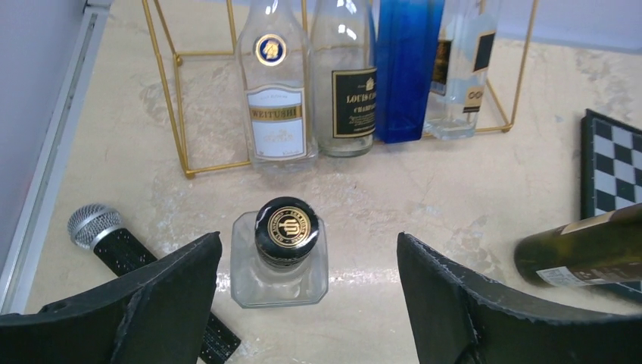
the wine bottle @ (x=341, y=38) horizontal side vs hand = right
fingers to the wine bottle @ (x=341, y=38) forward along the tool axis (centimeters) = 28.7
the black cap left-right offset relative to the gripper (centimeters) = left by 0.9
